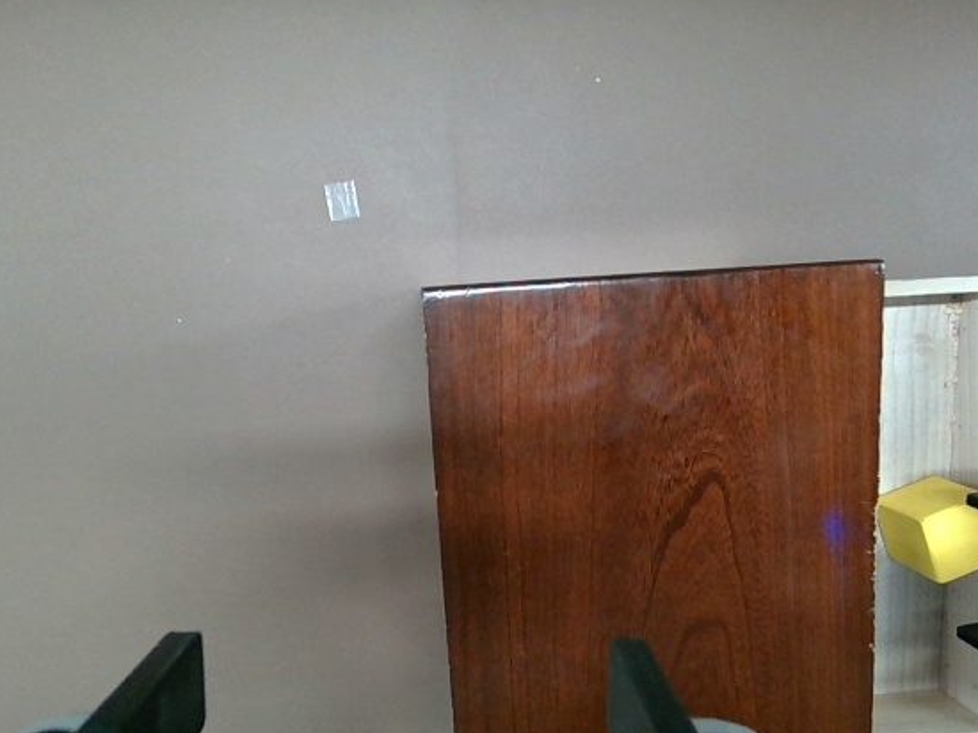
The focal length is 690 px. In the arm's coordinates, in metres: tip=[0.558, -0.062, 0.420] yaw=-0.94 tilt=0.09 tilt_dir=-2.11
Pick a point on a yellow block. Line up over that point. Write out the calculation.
Yellow block: pixel (946, 539)
Spot straight below the gripper: (422, 381)
Offset right in the picture ≈ 0.344 m
Offset up in the picture ≈ -0.087 m
Picture right, in the arm's axes = (cos(yaw), sin(yaw)) = (cos(-0.94), sin(-0.94)) = (0.590, -0.808)
Picture up, in the arm's axes = (-sin(yaw), cos(yaw)) = (0.808, 0.590)
Move = offset right × picture right + offset up × picture up = 0.344 × (0.590, -0.808) + (-0.087) × (0.808, 0.590) = (0.133, -0.329) m
Goal = tip + move = (0.558, -0.062) + (0.133, -0.329) = (0.691, -0.391) m
Distance to move = √(0.133² + (-0.329)²) = 0.355 m
Already lined up (within 0.02 m)? 0.355 ≥ 0.02, so no
